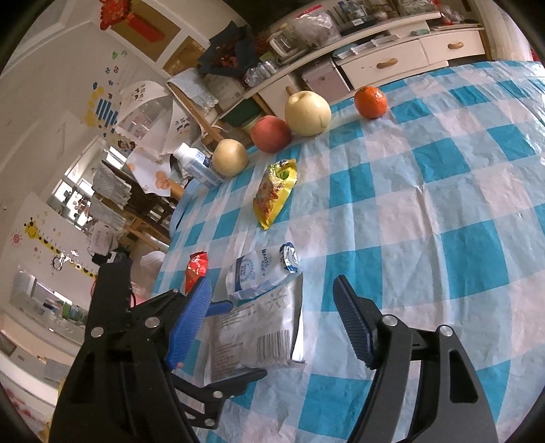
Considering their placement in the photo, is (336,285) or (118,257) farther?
(118,257)

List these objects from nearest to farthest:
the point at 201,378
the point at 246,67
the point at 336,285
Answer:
the point at 336,285
the point at 201,378
the point at 246,67

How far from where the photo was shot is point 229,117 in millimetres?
1436

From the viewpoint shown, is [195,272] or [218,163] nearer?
[195,272]

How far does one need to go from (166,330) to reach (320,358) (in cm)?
13.3

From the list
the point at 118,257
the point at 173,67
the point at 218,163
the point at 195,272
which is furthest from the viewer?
the point at 118,257

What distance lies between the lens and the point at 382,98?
23.2 cm

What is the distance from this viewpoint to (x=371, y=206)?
7.71 inches

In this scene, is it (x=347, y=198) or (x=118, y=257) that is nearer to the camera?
(x=347, y=198)

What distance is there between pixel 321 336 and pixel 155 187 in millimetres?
1487

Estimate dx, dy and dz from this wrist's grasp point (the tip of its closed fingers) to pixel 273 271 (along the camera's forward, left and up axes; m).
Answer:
(0.077, 0.002, -0.010)

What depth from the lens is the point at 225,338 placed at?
0.642 ft

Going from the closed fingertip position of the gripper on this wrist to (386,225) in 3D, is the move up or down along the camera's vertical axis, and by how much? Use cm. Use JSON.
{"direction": "up", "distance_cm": 3.7}

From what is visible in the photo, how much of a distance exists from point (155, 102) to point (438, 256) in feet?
6.355

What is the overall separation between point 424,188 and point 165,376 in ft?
0.751

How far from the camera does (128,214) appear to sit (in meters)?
1.508

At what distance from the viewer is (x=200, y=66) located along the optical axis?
1240 millimetres

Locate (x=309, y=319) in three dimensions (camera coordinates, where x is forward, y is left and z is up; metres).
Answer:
(0.175, -0.032, -0.085)

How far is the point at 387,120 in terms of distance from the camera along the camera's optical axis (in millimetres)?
243

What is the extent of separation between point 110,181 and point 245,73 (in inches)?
47.04

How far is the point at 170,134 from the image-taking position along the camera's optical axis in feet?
3.835

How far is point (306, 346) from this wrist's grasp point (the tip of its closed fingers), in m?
0.081

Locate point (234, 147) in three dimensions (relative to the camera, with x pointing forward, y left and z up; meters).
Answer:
(0.411, 0.083, 0.163)

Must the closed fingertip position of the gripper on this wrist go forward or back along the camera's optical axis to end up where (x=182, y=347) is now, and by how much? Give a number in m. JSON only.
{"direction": "back", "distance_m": 0.061}

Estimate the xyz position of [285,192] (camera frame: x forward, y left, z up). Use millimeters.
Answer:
(277, -15, 44)

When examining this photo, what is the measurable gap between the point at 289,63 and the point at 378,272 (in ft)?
4.352

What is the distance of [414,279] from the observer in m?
0.134
